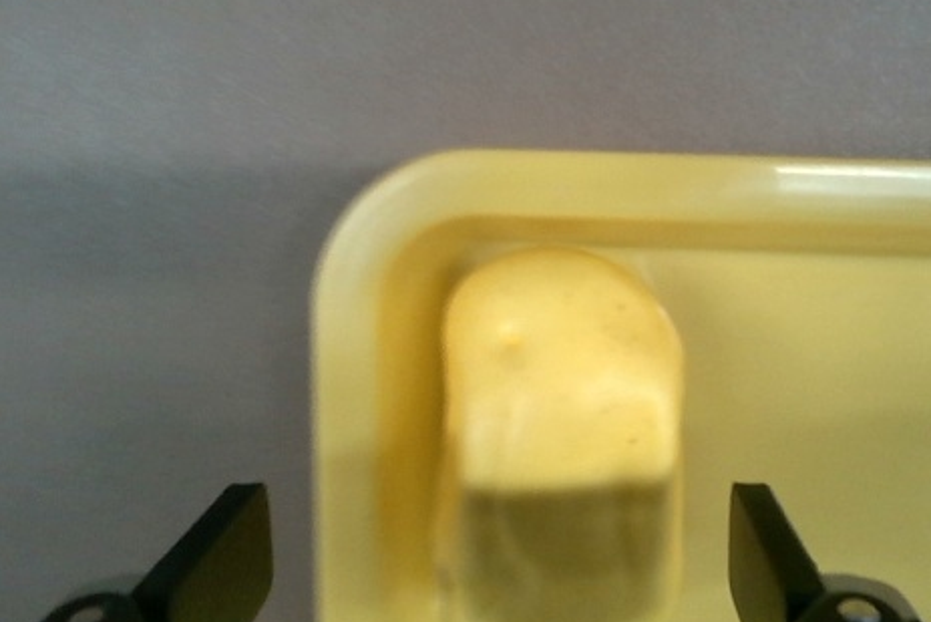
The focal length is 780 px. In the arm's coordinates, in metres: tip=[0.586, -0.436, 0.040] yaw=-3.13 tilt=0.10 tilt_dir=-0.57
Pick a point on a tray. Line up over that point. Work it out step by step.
Tray: at (907, 433)
Where the gripper would land: (509, 515)
Offset right in the picture ≈ 0.099 m
Offset up in the picture ≈ 0.010 m
Picture right, in the arm's axes = (cos(yaw), sin(yaw)) = (cos(-3.13), sin(-3.13)) = (-1.000, -0.012)
Picture up, in the arm's axes = (-sin(yaw), cos(yaw)) = (0.012, -1.000)
Move = offset right × picture right + offset up × picture up = 0.099 × (-1.000, -0.012) + 0.010 × (0.012, -1.000) = (-0.099, -0.011) m
Target = tip + move = (0.586, -0.436) + (-0.099, -0.011) = (0.487, -0.447) m
Distance to move = √((-0.099)² + (-0.011)²) = 0.100 m
Lined up before the move (within 0.02 m)? 0.100 ≥ 0.02, so no
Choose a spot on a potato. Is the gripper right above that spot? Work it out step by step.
Potato: at (562, 445)
Where the gripper would land: (509, 515)
Offset right in the picture ≈ 0.012 m
Offset up in the picture ≈ 0.017 m
Picture right, in the arm's axes = (cos(yaw), sin(yaw)) = (cos(-3.13), sin(-3.13)) = (-1.000, -0.012)
Picture up, in the arm's axes = (-sin(yaw), cos(yaw)) = (0.012, -1.000)
Move = offset right × picture right + offset up × picture up = 0.012 × (-1.000, -0.012) + 0.017 × (0.012, -1.000) = (-0.012, -0.017) m
Target = tip + move = (0.586, -0.436) + (-0.012, -0.017) = (0.574, -0.453) m
Distance to move = √((-0.012)² + (-0.017)²) = 0.021 m
Lined up (within 0.02 m)? 0.021 ≥ 0.02, so no
